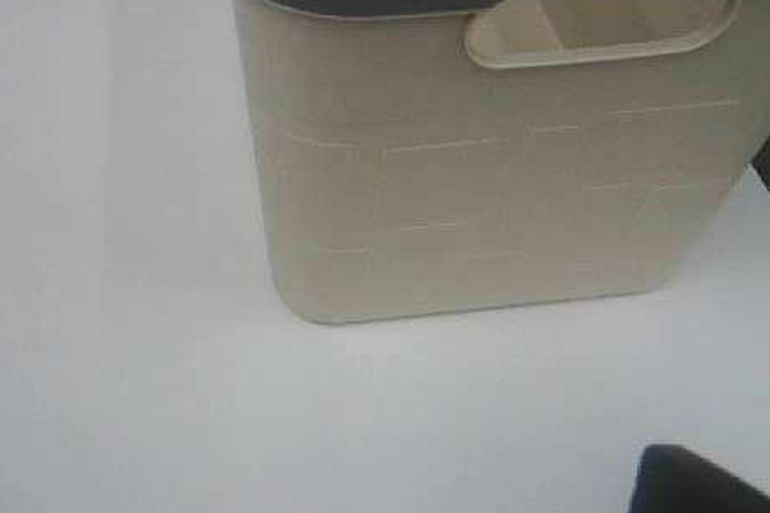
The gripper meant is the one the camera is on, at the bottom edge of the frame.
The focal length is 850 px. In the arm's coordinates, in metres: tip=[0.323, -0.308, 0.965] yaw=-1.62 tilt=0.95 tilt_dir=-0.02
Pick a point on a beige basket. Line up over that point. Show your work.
Beige basket: at (496, 144)
Going straight down, the gripper lands: below the image
Error right in the image ≈ 0.075 m
Error up in the image ≈ 0.179 m
Image right, in the arm's axes = (cos(yaw), sin(yaw)) = (cos(-1.62), sin(-1.62)) = (-0.049, -0.999)
Image up, in the arm's axes = (-sin(yaw), cos(yaw)) = (0.999, -0.049)
Move = error right * image right + error up * image up = 0.075 * (-0.049, -0.999) + 0.179 * (0.999, -0.049) = (0.175, -0.084) m
Goal = tip + move = (0.323, -0.308) + (0.175, -0.084) = (0.498, -0.392) m
Length of the move = sqrt(0.175^2 + (-0.084)^2) = 0.194 m
Lined up before moving (within 0.02 m)? 0.194 >= 0.02, so no
